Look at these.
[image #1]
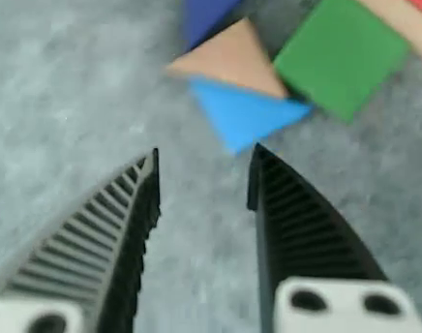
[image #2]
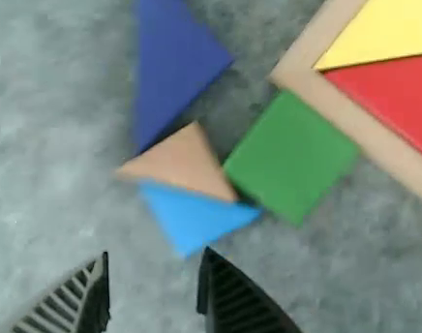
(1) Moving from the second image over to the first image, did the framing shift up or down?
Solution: down
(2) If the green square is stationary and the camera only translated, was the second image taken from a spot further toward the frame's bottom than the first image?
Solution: no
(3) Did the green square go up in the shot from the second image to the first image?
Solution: yes
